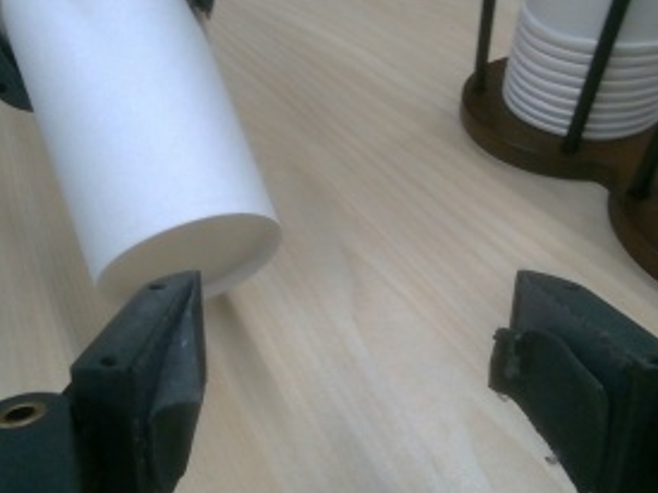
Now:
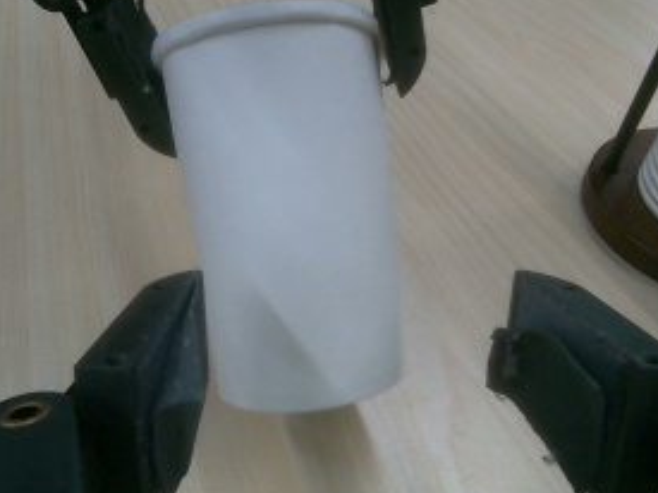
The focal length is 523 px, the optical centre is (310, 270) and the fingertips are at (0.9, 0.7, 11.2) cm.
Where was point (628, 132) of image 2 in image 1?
[483, 51]
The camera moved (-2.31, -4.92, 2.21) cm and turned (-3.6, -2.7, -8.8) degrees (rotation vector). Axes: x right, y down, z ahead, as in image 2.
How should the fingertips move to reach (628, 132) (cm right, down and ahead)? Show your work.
Match in image 1: (483, 51)
Lens distortion: small
Corrected for the turn = (483, 51) rotated by (3.6, 2.7, 8.8) degrees = (552, 40)
Disparity in y = 40 − 132 = -92 px
Pixels from centre = 40 − 270 = -230 px
Depth = (focal length × move down − pixels from centre × move ahead) ÷ disparity = (523 × (-4.92) − (-230) × 2.21) ÷ (-92) = (-2573.16 − (-508.3)) ÷ (-92) = -2064.86 ÷ (-92) = 22.4 cm
Right of the camera ≈ 13.8 cm
Down from the camera ≈ -6.0 cm
From the fingertips = (right, down, depth) − fingertips = (13.8, -6.0, 22.4) − (0.9, 0.7, 11.2) = (12.9, -6.7, 11.2) cm
Between the fingers? no
